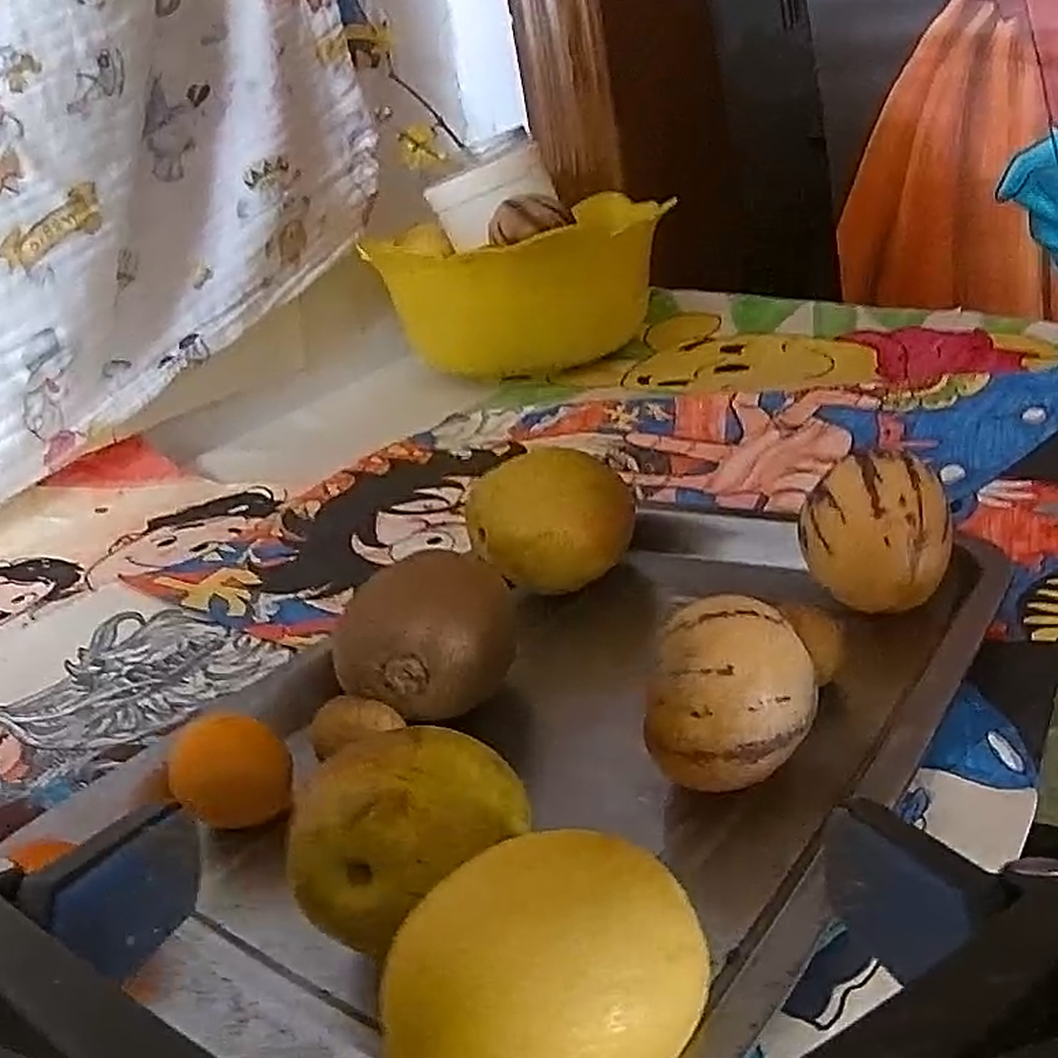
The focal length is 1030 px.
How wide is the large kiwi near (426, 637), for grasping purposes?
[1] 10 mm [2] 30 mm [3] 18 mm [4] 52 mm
[4]
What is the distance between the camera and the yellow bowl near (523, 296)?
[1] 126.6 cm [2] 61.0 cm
[2]
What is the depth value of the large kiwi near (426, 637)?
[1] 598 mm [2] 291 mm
[2]
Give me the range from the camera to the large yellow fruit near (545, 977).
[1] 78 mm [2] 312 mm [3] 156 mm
[3]
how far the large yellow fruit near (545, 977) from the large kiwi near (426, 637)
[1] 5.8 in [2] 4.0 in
[1]
